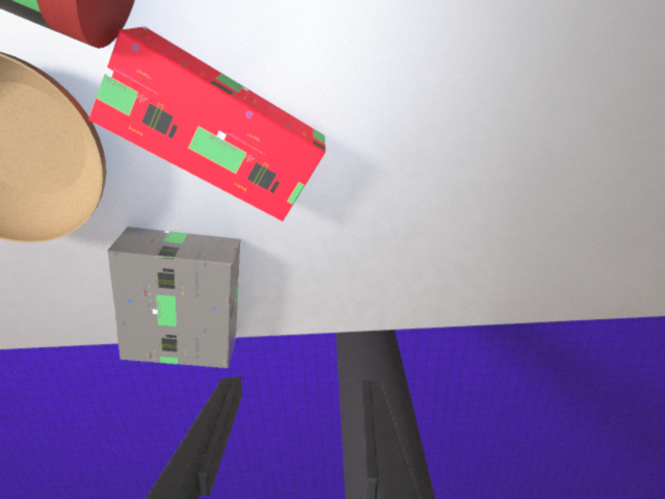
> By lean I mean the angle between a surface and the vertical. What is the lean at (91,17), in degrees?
0°
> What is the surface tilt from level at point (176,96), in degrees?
0°
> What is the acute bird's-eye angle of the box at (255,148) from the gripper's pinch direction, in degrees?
31°
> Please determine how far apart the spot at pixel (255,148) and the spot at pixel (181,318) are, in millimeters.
122 millimetres
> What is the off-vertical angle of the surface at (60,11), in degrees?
53°
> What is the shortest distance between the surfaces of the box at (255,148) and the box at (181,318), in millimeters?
40 millimetres
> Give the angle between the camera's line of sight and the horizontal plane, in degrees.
61°
